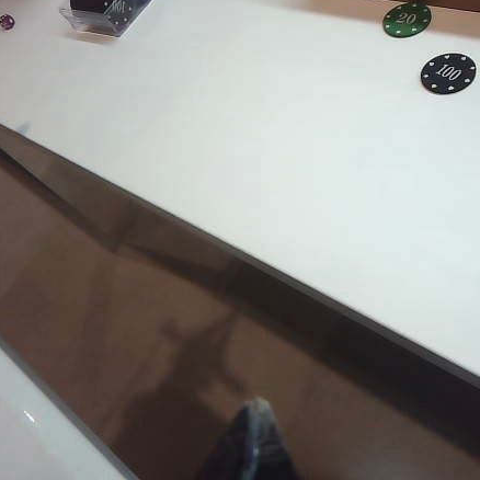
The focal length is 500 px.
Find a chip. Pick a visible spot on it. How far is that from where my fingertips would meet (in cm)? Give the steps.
Where the fingertips would meet: at (255, 409), depth ≈ 9.6 cm
Chip: at (406, 19), depth ≈ 40.6 cm
Ahead = object depth − fingertip depth = 40.6 − 9.6 = 31.0 cm
Right of the fingertips ≈ 9.3 cm
Down from the fingertips ≈ -19.7 cm
Distance = √(ahead² + right² + down²) = √(31.0² + 9.3² + (-19.7)²) = 37.9 cm
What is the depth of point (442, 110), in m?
0.349
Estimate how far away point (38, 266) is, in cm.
130.9
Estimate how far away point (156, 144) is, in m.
0.413
